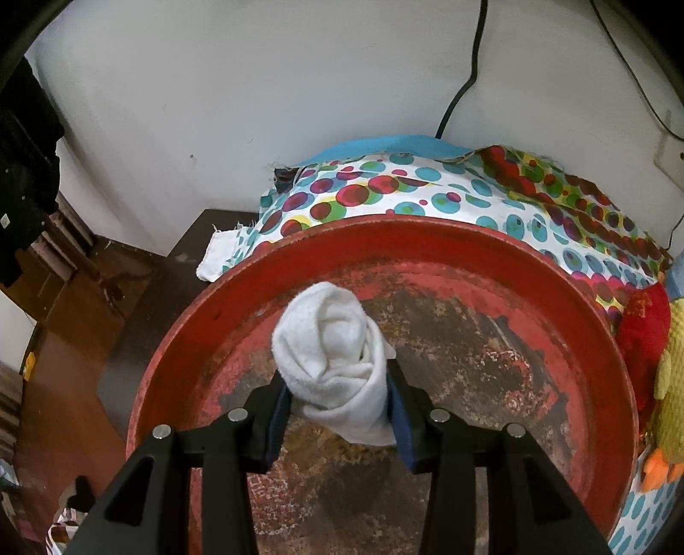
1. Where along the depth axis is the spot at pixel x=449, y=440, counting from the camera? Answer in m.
The camera is 0.059 meters from the spot at pixel x=449, y=440.
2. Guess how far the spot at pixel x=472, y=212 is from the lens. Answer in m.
Looks like 0.184 meters.
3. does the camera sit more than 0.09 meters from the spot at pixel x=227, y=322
yes
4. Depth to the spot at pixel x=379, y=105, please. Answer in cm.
It's roughly 23.7 centimeters from the lens.
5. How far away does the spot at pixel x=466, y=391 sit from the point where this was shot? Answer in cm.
Roughly 13.7 centimeters.
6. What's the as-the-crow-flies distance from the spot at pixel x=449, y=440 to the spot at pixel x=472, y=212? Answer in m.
About 0.182 meters, straight-line.
